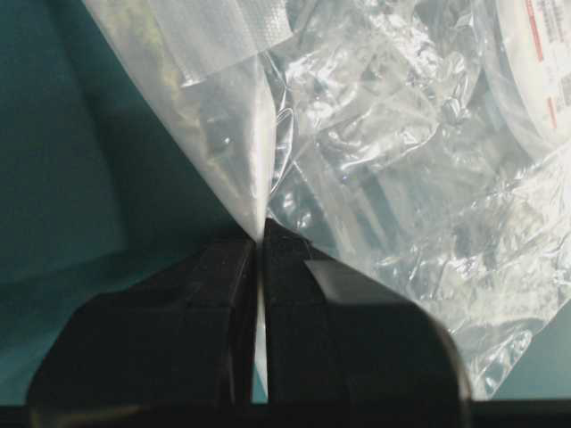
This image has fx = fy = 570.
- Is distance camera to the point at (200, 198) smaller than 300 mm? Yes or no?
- Yes
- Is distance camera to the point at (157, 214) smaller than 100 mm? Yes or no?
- No
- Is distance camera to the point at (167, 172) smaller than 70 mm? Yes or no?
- No
